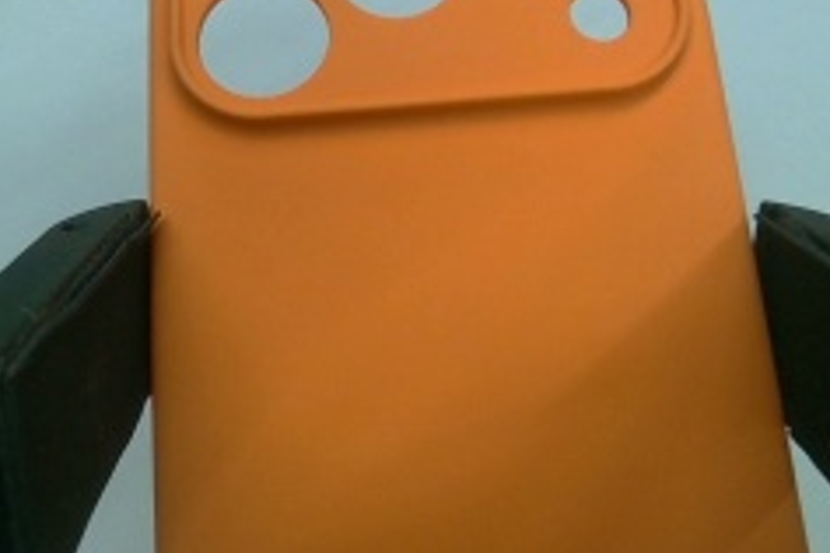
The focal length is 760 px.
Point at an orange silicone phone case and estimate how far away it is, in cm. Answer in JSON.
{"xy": [474, 435], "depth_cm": 8.2}
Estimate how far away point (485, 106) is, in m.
0.09
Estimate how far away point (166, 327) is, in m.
0.09
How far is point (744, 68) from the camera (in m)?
0.24
